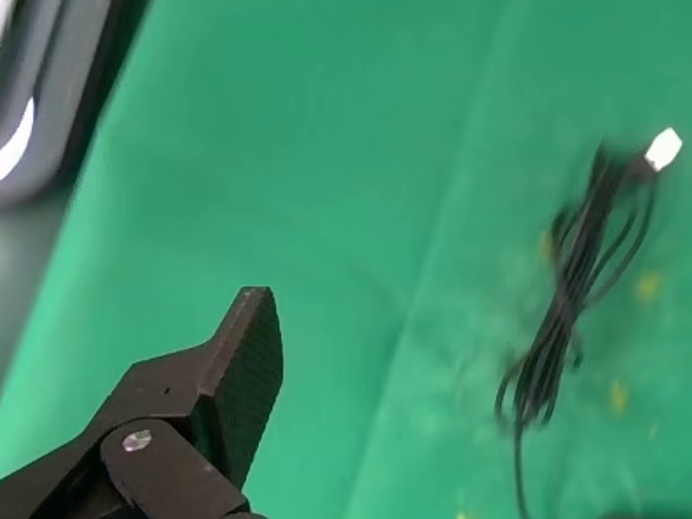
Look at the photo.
Can you tell if point (650, 7) is more than 490 mm away from the camera? Return JSON.

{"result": false}

Need depth of point (493, 411) from the camera. (in mm) Return JSON.

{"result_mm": 370}

Depth of point (446, 266) from the viewer in mm? Return JSON.

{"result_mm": 369}

How far off is point (268, 264) from whoever took this picture in mm? Return JSON.

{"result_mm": 366}

Point (465, 456) is how far from the camera in mm? Return JSON.

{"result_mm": 369}

Tell me how far into the scene point (313, 444) sits, measured from the camera. (in mm) Return JSON.

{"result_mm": 367}

Would point (498, 25) be more than 200 mm from the camera in this shot? Return JSON.

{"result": true}

